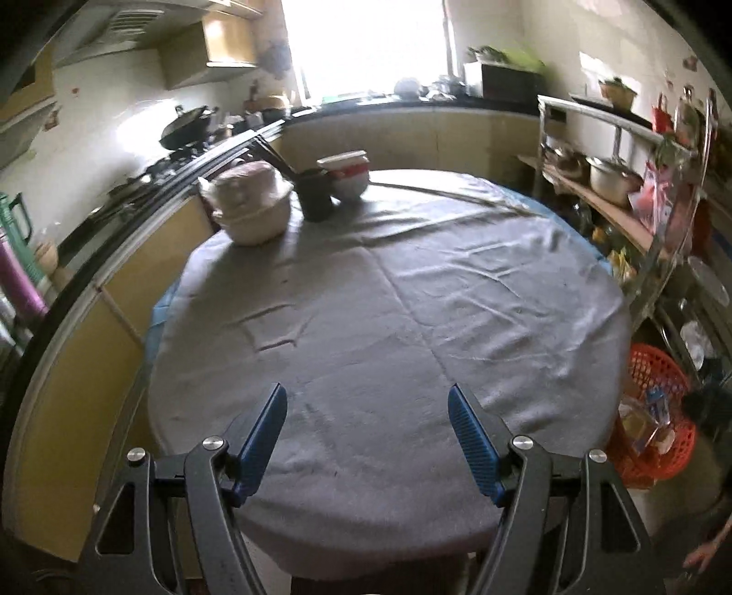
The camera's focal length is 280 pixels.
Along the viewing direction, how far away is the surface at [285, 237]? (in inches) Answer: 21.8 in
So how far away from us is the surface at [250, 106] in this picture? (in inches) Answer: 57.1 in
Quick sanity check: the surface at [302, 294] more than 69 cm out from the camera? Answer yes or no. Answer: No
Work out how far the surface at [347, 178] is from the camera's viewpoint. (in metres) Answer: 0.562 m
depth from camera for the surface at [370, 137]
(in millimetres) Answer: 1377 mm
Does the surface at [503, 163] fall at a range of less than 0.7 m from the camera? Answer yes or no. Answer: No
